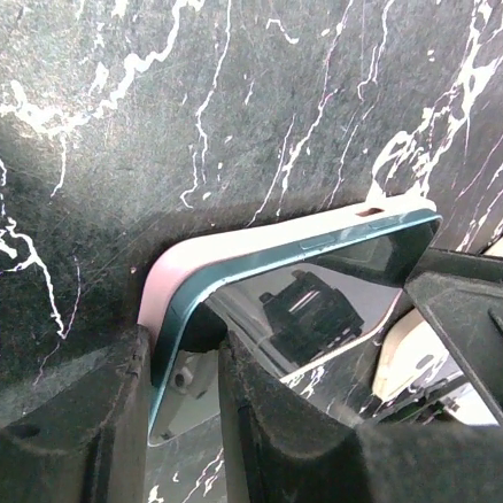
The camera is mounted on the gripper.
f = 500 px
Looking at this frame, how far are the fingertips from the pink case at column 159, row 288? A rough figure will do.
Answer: 2 centimeters.
